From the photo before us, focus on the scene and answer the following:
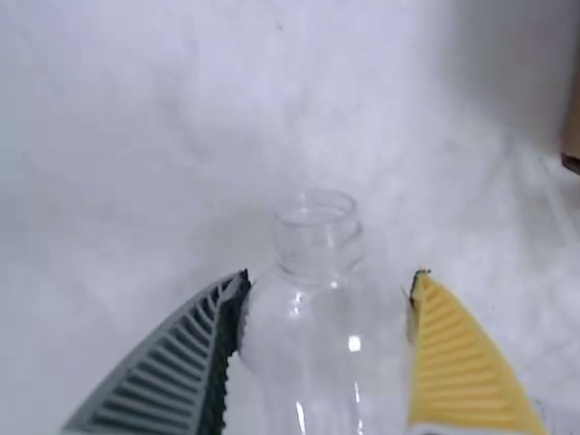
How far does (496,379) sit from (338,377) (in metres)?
0.07

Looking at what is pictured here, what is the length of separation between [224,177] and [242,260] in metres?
0.03

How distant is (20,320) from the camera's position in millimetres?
147

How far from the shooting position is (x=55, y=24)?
11.9cm

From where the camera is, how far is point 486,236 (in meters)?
0.13

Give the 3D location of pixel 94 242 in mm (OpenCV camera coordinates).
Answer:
(-57, 7, 137)

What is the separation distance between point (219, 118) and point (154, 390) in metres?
0.07

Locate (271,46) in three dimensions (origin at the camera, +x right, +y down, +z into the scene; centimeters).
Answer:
(-0.5, -4.3, 11.8)

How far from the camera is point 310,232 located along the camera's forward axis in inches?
5.26

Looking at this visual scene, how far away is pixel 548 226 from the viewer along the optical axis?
0.13m

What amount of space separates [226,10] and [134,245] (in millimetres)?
69

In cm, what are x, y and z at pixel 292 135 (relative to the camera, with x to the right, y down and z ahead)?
(0.1, -2.2, 12.5)

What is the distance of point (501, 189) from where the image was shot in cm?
12.8

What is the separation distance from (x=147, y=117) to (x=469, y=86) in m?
0.08

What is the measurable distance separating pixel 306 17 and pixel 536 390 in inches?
5.20

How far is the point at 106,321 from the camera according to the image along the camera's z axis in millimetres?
146

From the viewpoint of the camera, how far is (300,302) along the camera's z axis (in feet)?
0.46

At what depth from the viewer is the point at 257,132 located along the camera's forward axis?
0.12 m
